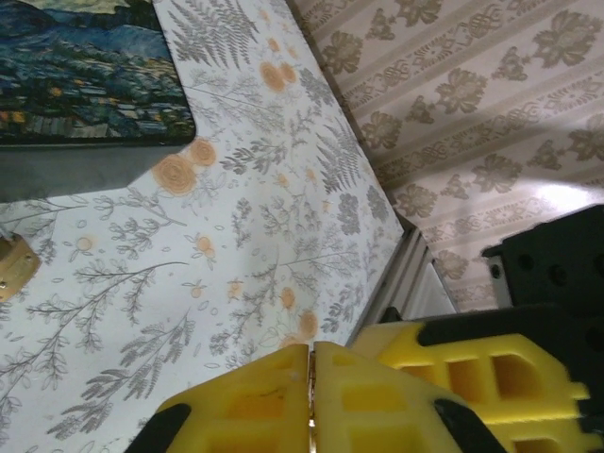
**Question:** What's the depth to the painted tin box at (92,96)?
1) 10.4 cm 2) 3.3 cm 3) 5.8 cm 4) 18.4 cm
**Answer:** 4

